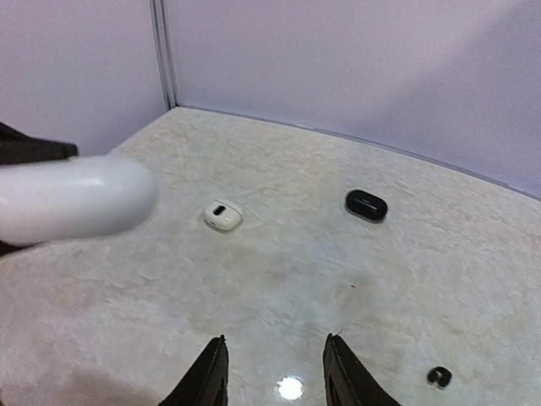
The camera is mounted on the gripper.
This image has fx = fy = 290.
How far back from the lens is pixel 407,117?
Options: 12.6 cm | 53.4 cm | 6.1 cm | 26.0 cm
53.4 cm
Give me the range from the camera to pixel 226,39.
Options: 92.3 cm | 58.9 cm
58.9 cm
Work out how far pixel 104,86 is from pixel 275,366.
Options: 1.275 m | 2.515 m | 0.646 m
0.646 m
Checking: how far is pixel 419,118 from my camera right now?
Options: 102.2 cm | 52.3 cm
52.3 cm
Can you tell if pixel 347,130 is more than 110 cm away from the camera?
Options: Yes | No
No
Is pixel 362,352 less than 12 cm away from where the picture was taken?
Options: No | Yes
No
